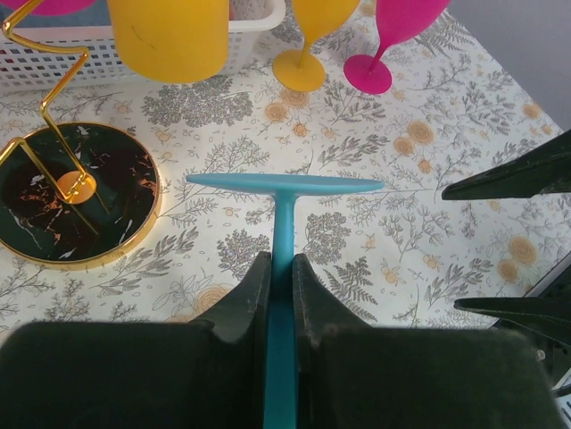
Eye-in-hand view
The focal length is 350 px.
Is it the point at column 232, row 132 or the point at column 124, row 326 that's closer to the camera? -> The point at column 124, row 326
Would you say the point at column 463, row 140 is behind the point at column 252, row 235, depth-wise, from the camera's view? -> Yes
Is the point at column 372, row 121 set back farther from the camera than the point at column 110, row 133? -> Yes
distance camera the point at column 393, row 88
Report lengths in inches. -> 19.9 inches
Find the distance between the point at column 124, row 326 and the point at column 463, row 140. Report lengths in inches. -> 21.6 inches
